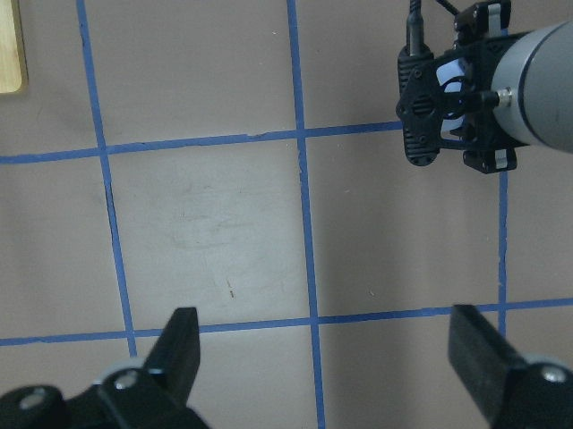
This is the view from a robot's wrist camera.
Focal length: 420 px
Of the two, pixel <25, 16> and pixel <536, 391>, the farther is pixel <25, 16>.
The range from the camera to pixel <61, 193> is 51.0 cm.
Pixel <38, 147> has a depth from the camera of 50.1 cm.
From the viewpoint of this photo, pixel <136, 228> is 51.7 cm away.
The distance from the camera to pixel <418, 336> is 53.9 cm.
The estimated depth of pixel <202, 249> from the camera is 52.2 cm.
